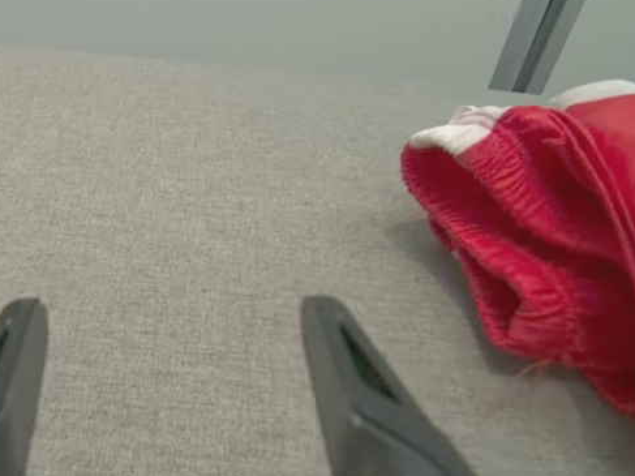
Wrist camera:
Query: Checking: how far is the spot at pixel <579, 419> from my camera right now, in millimeters?
Result: 210 millimetres.
Query: What is the distance between the camera and the spot at pixel <179, 142>, in millimeters?
Result: 300 millimetres.
Query: What distance separates the spot at pixel <421, 275> from the camera, in millimeters?
Result: 248 millimetres.
